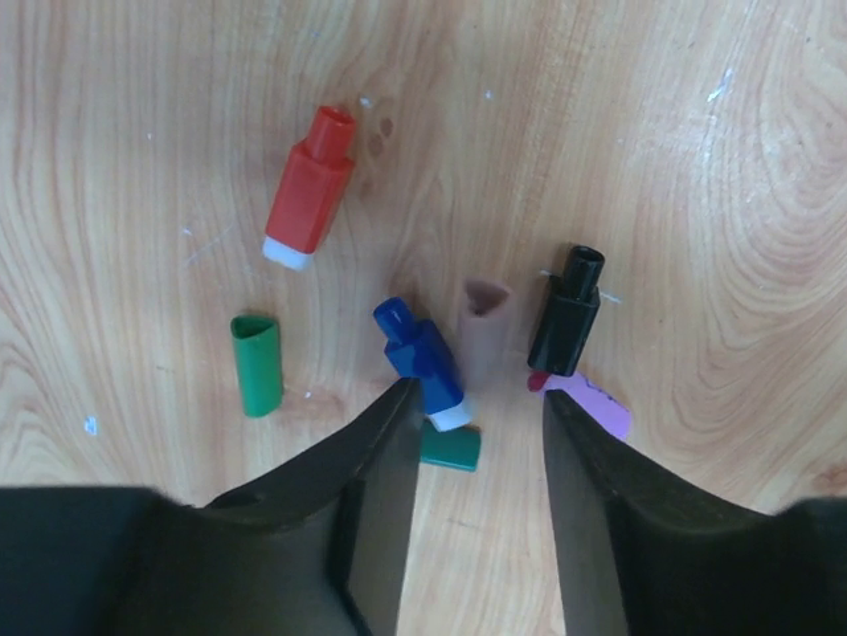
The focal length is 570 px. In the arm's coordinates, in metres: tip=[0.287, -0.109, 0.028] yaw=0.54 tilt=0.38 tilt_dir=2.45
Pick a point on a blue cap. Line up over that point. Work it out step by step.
Blue cap: pixel (421, 361)
Spot straight below the gripper: (489, 358)
Error right in the image ≈ -0.017 m
Error up in the image ≈ 0.004 m
Image right, in the arm's axes = (cos(yaw), sin(yaw)) = (cos(0.54), sin(0.54)) = (0.858, 0.514)
Image up, in the arm's axes = (-sin(yaw), cos(yaw)) = (-0.514, 0.858)
Move = error right × image right + error up × image up = -0.017 × (0.858, 0.514) + 0.004 × (-0.514, 0.858) = (-0.017, -0.005) m
Goal = tip + move = (0.287, -0.109) + (-0.017, -0.005) = (0.270, -0.114) m
Length of the move = √((-0.017)² + (-0.005)²) = 0.018 m
Lined up before moving (within 0.02 m)? 0.018 < 0.02, so yes
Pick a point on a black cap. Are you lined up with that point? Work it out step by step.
Black cap: pixel (565, 310)
Spot straight below the gripper: (489, 358)
Error right in the image ≈ 0.020 m
Error up in the image ≈ 0.023 m
Image right, in the arm's axes = (cos(yaw), sin(yaw)) = (cos(0.54), sin(0.54)) = (0.858, 0.514)
Image up, in the arm's axes = (-sin(yaw), cos(yaw)) = (-0.514, 0.858)
Move = error right × image right + error up × image up = 0.020 × (0.858, 0.514) + 0.023 × (-0.514, 0.858) = (0.005, 0.030) m
Goal = tip + move = (0.287, -0.109) + (0.005, 0.030) = (0.292, -0.079) m
Length of the move = √(0.005² + 0.030²) = 0.030 m
Lined up (within 0.02 m)? 0.030 ≥ 0.02, so no
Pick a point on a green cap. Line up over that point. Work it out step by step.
Green cap: pixel (257, 363)
Spot straight below the gripper: (489, 358)
Error right in the image ≈ -0.065 m
Error up in the image ≈ -0.002 m
Image right, in the arm's axes = (cos(yaw), sin(yaw)) = (cos(0.54), sin(0.54)) = (0.858, 0.514)
Image up, in the arm's axes = (-sin(yaw), cos(yaw)) = (-0.514, 0.858)
Move = error right × image right + error up × image up = -0.065 × (0.858, 0.514) + (-0.002) × (-0.514, 0.858) = (-0.055, -0.035) m
Goal = tip + move = (0.287, -0.109) + (-0.055, -0.035) = (0.232, -0.144) m
Length of the move = √((-0.055)² + (-0.035)²) = 0.065 m
Lined up before moving (within 0.02 m)? 0.065 ≥ 0.02, so no
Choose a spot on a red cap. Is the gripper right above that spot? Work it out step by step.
Red cap: pixel (310, 186)
Spot straight below the gripper: (489, 358)
Error right in the image ≈ -0.040 m
Error up in the image ≈ 0.052 m
Image right, in the arm's axes = (cos(yaw), sin(yaw)) = (cos(0.54), sin(0.54)) = (0.858, 0.514)
Image up, in the arm's axes = (-sin(yaw), cos(yaw)) = (-0.514, 0.858)
Move = error right × image right + error up × image up = -0.040 × (0.858, 0.514) + 0.052 × (-0.514, 0.858) = (-0.061, 0.024) m
Goal = tip + move = (0.287, -0.109) + (-0.061, 0.024) = (0.226, -0.085) m
Length of the move = √((-0.061)² + 0.024²) = 0.066 m
Lined up (within 0.02 m)? 0.066 ≥ 0.02, so no
